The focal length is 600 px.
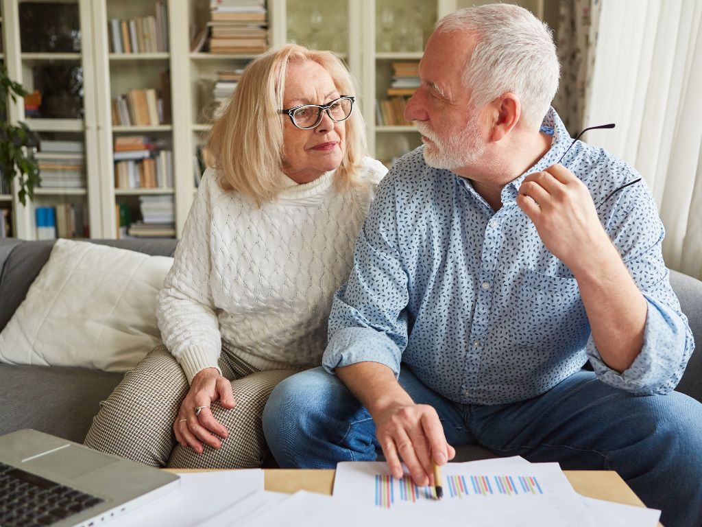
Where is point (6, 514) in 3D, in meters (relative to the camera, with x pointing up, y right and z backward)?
(-0.27, -0.36, -0.64)

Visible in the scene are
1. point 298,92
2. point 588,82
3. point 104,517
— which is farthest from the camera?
point 588,82

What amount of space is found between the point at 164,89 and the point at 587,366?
106 inches

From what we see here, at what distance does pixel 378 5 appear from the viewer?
3.21 metres

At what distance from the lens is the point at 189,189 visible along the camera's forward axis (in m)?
3.32

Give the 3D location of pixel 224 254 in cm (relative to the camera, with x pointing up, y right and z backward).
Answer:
(2, -28, -134)

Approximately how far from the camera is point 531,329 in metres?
1.10

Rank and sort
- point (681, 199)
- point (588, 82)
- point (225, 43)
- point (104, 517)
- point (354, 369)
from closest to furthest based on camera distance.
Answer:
point (104, 517)
point (354, 369)
point (681, 199)
point (588, 82)
point (225, 43)

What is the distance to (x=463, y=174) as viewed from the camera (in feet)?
3.68

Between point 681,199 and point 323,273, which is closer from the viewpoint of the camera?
point 323,273

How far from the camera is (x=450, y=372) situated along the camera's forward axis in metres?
1.17

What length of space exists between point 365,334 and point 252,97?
0.61 meters

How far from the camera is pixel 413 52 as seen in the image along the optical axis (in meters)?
3.27

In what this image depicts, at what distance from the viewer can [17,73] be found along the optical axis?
3223 mm

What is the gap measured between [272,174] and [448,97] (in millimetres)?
459

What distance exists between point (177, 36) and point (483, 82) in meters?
2.58

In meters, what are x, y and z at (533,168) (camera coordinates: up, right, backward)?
(0.17, 0.33, -1.09)

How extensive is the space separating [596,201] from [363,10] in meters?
2.49

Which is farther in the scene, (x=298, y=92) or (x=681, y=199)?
(x=681, y=199)

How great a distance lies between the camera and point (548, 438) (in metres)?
1.11

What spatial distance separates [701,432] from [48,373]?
1492 millimetres

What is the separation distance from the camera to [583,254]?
2.92 ft

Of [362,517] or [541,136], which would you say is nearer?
[362,517]
